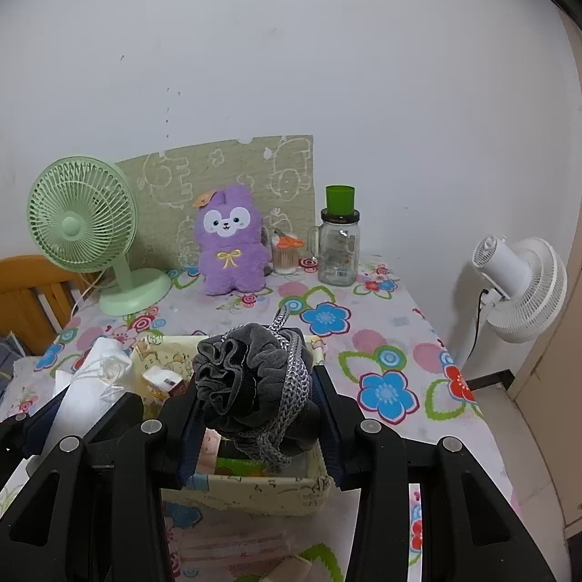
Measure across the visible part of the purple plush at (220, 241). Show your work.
Physical size ≈ 12.2 cm
Opposite edges: (198, 244), (260, 236)
Size in pixels = sqrt((260 - 198)^2 + (244 - 236)^2) = 63 px
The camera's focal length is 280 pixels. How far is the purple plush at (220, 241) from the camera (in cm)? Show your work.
Distance = focal length * physical size / size in pixels = 280 * 12.2 / 63 = 54.2 cm
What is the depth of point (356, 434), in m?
0.072
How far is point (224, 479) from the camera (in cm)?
15.8
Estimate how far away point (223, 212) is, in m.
0.525
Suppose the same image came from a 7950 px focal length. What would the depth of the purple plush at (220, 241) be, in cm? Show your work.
Distance = focal length * physical size / size in pixels = 7950 * 12.2 / 63 = 1539.5 cm
